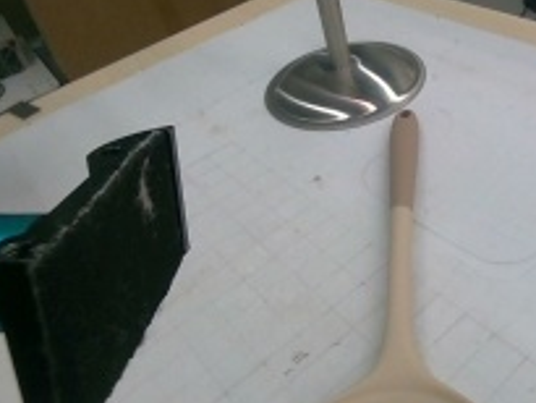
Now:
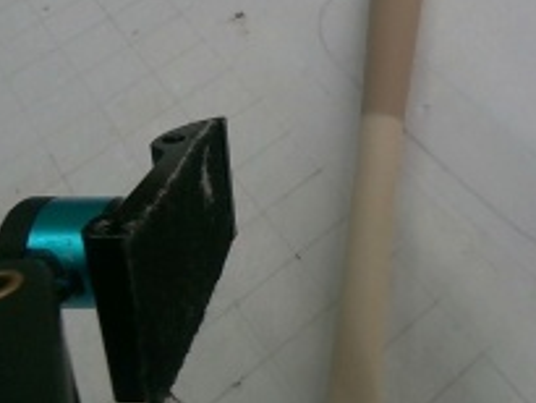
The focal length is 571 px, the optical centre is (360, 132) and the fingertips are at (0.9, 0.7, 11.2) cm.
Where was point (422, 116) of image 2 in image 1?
[423, 213]
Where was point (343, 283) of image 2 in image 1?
[388, 291]
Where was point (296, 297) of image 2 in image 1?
[365, 301]
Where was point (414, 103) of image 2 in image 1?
[418, 208]
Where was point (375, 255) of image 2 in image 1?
[404, 274]
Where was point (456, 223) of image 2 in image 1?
[445, 258]
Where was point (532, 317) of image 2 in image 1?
[490, 294]
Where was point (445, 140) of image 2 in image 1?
[436, 223]
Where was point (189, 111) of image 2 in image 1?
[294, 225]
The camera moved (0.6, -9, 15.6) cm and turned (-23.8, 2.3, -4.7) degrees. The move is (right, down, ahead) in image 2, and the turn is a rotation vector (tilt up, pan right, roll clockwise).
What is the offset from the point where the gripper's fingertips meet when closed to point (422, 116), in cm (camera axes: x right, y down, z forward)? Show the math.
Match in image 1: (423, 213)
Lens distortion: small
Corrected for the turn = (423, 213) rotated by (23.8, -2.3, 4.7) degrees = (404, -24)
Parallax in y = -24 - 116 = -140 px
Pixels from centre = -24 - 132 = -156 px
Depth = (focal length · move down - pixels from centre · move ahead) / parallax = (571 · (-9) - (-156) · 15.6) / (-140) = (-5139 - (-2433.6)) / (-140) = -2705.4 / (-140) = 19.3 cm
Right of the camera = (x - centre x) · depth / focal length = (422 - 360) · 19.3 / 571 = 2.1 cm
Down from the camera = (y - centre y) · depth / focal length = (116 - 132) · 19.3 / 571 = -0.5 cm
From the fingertips = (right, down, depth) - fingertips = (2.1, -0.5, 19.3) - (0.9, 0.7, 11.2) = (1.2, -1.2, 8.1) cm
Between the fingers? no
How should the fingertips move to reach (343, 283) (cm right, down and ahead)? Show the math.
Match in image 1: (388, 291)
Lens distortion: small
Corrected for the turn = (388, 291) rotated by (23.8, -2.3, 4.7) degrees = (361, 50)
Parallax in y = 50 - 283 = -233 px
Pixels from centre = 50 - 132 = -82 px
Depth = (focal length · move down - pixels from centre · move ahead) / parallax = (571 · (-9) - (-82) · 15.6) / (-233) = (-5139 - (-1279.2)) / (-233) = -3859.8 / (-233) = 16.6 cm
Right of the camera = (x - centre x) · depth / focal length = (343 - 360) · 16.6 / 571 = -0.5 cm
Down from the camera = (y - centre y) · depth / focal length = (283 - 132) · 16.6 / 571 = 4.4 cm
From the fingertips = (right, down, depth) - fingertips = (-0.5, 4.4, 16.6) - (0.9, 0.7, 11.2) = (-1.4, 3.7, 5.4) cm
Between the fingers? no
